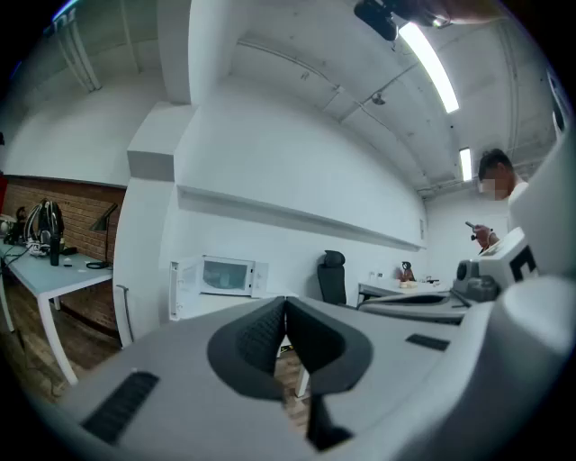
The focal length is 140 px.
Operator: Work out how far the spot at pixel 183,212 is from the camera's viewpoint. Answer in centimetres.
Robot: 93.4
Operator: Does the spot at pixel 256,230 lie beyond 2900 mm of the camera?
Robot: no
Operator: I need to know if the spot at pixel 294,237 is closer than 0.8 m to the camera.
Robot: no
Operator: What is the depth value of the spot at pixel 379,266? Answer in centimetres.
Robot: 188.7
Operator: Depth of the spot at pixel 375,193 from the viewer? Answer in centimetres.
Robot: 177.3
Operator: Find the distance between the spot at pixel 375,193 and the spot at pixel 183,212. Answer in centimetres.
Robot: 234.0
